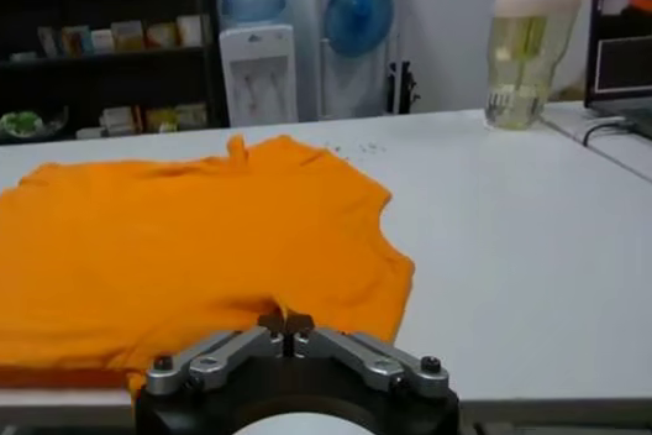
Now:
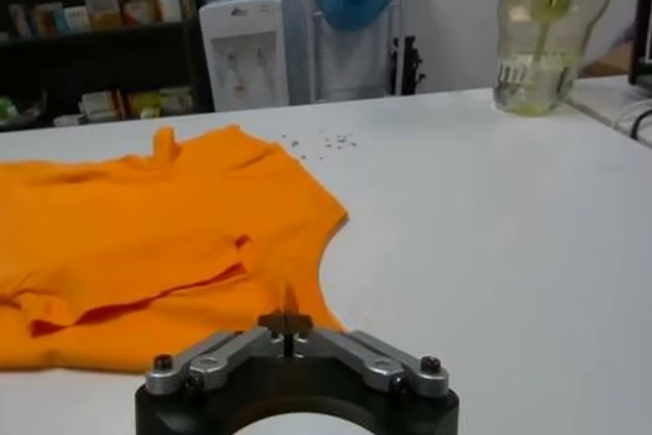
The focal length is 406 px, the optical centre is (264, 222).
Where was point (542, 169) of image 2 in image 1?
[522, 166]
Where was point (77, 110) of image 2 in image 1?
[97, 124]
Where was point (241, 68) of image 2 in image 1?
[255, 88]
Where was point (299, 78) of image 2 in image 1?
[307, 97]
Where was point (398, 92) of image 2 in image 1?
[395, 110]
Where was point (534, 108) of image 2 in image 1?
[515, 124]
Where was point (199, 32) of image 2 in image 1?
[218, 56]
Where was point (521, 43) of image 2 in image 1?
[505, 76]
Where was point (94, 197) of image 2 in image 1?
[192, 185]
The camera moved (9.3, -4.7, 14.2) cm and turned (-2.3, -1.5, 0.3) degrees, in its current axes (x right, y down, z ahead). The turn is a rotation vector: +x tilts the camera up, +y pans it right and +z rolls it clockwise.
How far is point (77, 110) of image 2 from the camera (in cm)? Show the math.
Match in image 1: (97, 124)
Lens distortion: small
Without the rotation = (97, 124) rotated by (2.3, 1.5, -0.3) degrees = (107, 109)
Parallax in x = 107 − 77 = 30 px
Pixels from centre = 107 − 264 = -157 px
Depth = (focal length × move right − pixels from centre × move ahead) / parallax = (406 × 9.3 − (-157) × 14.2) / 30 = (3775.8 − (-2229.4)) / 30 = 6005.2 / 30 = 200.2 cm
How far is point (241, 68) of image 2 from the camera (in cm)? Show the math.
Match in image 1: (255, 88)
Lens distortion: small
Without the rotation = (255, 88) rotated by (2.3, 1.5, -0.3) degrees = (265, 70)
Parallax in x = 265 − 241 = 24 px
Pixels from centre = 265 − 264 = 1 px
Depth = (focal length × move right − pixels from centre × move ahead) / parallax = (406 × 9.3 − 1 × 14.2) / 24 = (3775.8 − 14.2) / 24 = 3761.6 / 24 = 156.7 cm
